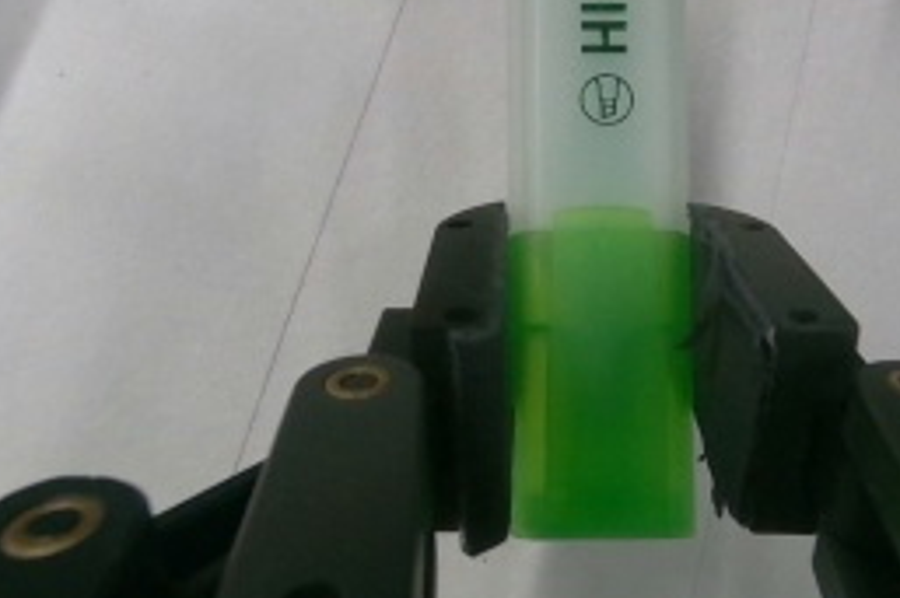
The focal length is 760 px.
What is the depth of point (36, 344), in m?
0.160
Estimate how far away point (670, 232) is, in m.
0.093
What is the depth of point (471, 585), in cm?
14.3
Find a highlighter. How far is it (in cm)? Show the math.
Position in the image: (611, 64)
Edge pixels: (509, 230), (688, 230)
Apparent span = 688 - 509 = 179 px
Real span ≈ 2.2 cm
Depth = focal length × real span / apparent span = 760 × 2.2 / 179 = 9.3 cm
